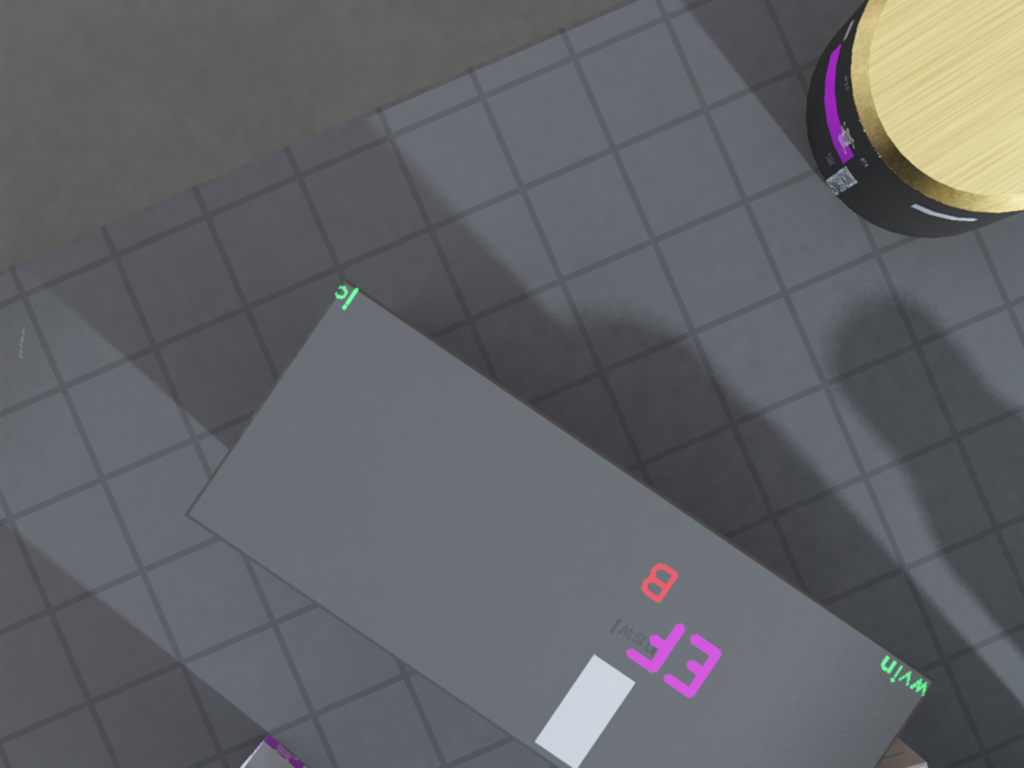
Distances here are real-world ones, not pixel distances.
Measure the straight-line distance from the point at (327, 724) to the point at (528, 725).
21.1 cm
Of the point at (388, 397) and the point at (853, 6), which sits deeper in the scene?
The point at (853, 6) is further.
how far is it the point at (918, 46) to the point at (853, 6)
Close to 11.3 cm.
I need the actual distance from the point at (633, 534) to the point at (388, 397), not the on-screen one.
6.2 cm
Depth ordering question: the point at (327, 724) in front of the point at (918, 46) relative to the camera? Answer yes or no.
No
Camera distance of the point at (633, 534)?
It's about 56.3 cm away.
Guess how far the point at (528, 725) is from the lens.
The depth is 56.3 cm.
